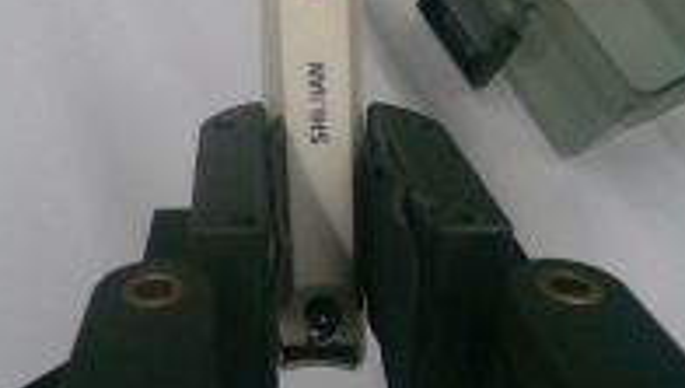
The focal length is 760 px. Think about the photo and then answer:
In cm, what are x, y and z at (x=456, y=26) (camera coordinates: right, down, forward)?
(2.6, -3.9, 17.8)

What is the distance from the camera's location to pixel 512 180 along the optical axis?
0.610 ft

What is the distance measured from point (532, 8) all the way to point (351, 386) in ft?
0.29

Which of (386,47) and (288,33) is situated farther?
(386,47)

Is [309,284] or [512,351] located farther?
[309,284]

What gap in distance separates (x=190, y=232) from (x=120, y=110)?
0.12 m

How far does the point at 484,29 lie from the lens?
0.17 metres

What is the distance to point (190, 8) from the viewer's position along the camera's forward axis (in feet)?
0.62

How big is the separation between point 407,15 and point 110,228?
0.300ft

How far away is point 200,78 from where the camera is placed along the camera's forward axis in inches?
7.29

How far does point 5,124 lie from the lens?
17.8 centimetres

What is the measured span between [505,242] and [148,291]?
0.04m

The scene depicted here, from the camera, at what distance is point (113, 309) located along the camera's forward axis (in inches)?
2.64

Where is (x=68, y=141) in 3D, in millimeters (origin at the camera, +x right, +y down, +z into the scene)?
(-67, -13, 178)

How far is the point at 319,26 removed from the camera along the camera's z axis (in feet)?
0.30

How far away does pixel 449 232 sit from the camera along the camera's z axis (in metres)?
0.08

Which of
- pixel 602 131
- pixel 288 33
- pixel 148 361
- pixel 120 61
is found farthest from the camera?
pixel 120 61
